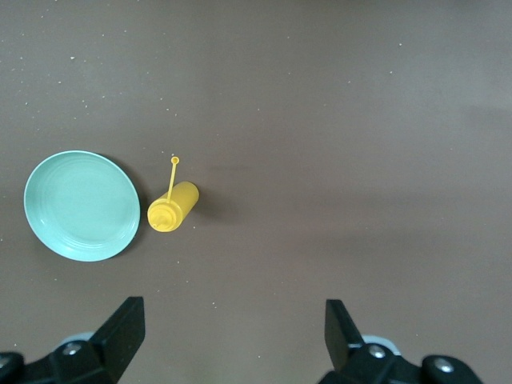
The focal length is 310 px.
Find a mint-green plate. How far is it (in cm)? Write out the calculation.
Position in the image: (82, 207)
Endpoints: (40, 164), (124, 248)
Size in pixels = sqrt((124 - 40)**2 + (248 - 164)**2) = 119 px
Actual size ~ 19.9 cm
Depth = focal length * actual size / size in pixels = 310 * 19.9 / 119 = 51.8 cm
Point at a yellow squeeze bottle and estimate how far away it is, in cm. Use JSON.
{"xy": [170, 210], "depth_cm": 41.3}
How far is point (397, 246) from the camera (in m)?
0.585
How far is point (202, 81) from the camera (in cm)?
51.9
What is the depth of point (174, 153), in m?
0.542
